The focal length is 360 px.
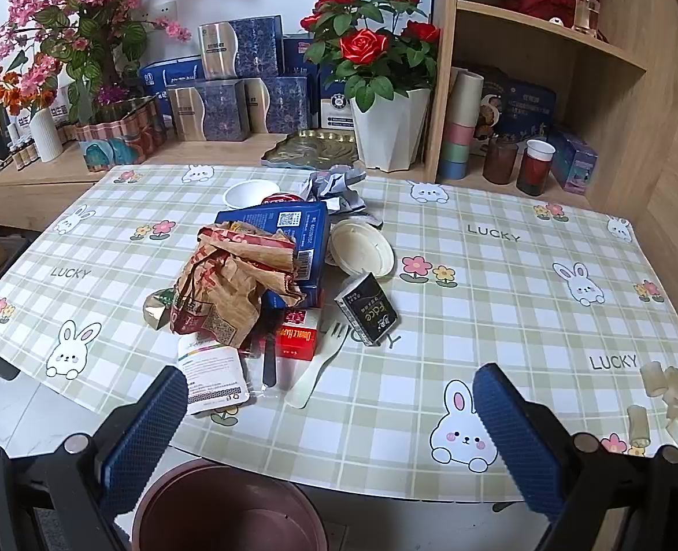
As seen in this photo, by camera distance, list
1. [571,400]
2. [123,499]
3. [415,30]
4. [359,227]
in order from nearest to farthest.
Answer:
[123,499], [571,400], [359,227], [415,30]

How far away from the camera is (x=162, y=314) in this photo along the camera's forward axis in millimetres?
391

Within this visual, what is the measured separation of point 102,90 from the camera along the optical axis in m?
0.862

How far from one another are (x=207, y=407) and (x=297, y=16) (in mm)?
972

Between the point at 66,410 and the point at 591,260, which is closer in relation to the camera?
the point at 591,260

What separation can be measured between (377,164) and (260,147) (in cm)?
31.7

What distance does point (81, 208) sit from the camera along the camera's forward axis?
23.72 inches

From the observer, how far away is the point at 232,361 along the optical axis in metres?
0.354

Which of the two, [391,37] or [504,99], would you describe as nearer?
[391,37]

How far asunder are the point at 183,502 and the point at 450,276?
1.750 feet

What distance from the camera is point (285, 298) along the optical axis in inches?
12.75

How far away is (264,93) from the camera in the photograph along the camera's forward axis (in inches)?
32.30

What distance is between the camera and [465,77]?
1.867 ft

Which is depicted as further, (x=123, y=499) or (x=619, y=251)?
(x=619, y=251)

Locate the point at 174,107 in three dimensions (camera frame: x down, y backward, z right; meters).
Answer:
(-0.467, -0.837, -0.457)

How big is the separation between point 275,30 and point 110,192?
1.773ft

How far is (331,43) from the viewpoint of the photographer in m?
0.541

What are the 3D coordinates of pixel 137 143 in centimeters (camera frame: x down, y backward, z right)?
(-34.8, -78.7, -53.1)

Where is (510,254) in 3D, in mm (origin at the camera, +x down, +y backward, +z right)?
(-32, -504, 264)

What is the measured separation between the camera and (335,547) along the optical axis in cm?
58.2

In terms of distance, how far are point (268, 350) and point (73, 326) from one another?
0.961 ft

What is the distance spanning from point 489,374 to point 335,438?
0.244m

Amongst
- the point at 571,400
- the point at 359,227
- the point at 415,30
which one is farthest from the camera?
the point at 415,30
